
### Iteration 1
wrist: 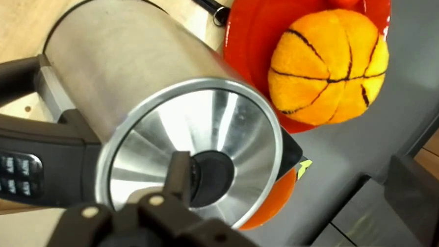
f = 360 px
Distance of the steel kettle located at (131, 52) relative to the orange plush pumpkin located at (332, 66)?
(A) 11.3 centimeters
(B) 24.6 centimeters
B

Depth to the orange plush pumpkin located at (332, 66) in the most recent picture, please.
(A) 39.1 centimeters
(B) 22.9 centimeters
A


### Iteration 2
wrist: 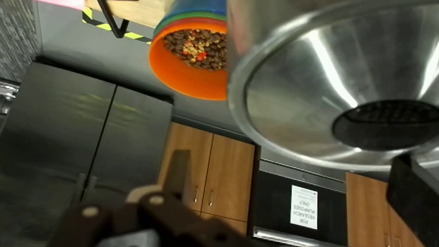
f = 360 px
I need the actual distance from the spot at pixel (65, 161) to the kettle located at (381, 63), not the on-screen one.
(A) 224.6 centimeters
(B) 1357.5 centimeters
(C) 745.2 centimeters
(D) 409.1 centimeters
A


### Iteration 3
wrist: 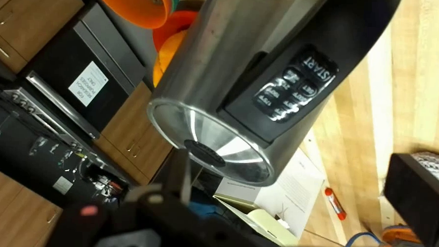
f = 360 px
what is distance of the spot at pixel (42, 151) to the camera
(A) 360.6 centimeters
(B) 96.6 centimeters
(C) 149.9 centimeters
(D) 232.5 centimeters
A

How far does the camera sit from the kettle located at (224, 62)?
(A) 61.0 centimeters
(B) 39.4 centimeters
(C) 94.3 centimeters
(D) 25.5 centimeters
D

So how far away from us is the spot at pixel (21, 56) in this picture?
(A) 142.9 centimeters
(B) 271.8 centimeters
B

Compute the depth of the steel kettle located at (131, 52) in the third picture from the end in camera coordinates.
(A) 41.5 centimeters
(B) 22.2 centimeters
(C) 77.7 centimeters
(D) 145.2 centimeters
B

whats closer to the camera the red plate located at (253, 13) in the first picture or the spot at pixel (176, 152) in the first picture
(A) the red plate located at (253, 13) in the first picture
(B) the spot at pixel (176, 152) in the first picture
B

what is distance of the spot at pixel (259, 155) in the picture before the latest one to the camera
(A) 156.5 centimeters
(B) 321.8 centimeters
B

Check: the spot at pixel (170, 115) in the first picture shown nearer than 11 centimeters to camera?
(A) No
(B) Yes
A

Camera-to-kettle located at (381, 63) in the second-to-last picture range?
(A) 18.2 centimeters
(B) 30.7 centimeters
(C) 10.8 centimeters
C

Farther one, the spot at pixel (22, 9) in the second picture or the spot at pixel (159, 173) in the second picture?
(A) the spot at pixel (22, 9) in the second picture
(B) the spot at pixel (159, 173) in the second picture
B

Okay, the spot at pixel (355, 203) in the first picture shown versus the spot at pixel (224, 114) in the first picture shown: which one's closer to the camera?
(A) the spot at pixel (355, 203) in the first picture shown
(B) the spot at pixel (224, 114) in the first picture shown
B

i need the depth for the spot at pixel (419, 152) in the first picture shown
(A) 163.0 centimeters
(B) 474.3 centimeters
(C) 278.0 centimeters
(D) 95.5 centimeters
C

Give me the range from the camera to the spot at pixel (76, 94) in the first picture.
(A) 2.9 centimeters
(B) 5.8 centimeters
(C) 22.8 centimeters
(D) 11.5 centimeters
C

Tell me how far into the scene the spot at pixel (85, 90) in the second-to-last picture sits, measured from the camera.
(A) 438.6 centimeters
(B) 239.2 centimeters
B

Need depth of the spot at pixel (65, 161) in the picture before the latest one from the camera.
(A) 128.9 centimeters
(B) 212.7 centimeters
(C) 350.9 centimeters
B

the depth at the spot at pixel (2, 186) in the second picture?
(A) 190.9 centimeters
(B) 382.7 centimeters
A

